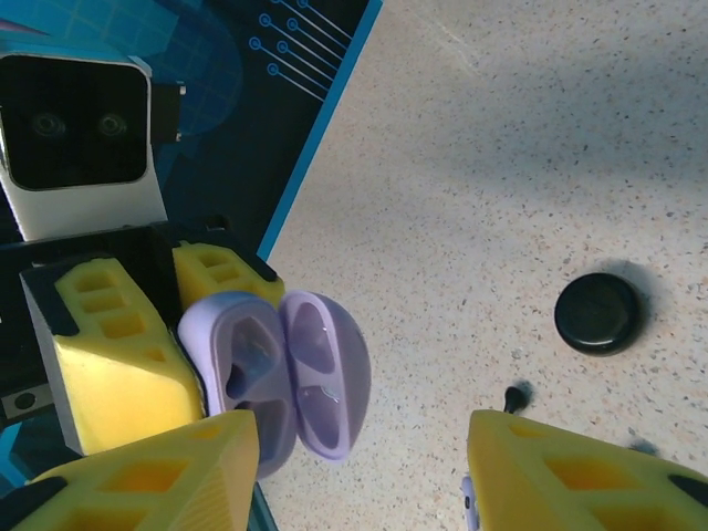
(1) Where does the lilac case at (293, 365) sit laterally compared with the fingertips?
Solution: left 18 millimeters
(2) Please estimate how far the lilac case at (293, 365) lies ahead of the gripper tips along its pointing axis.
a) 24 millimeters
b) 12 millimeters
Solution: a
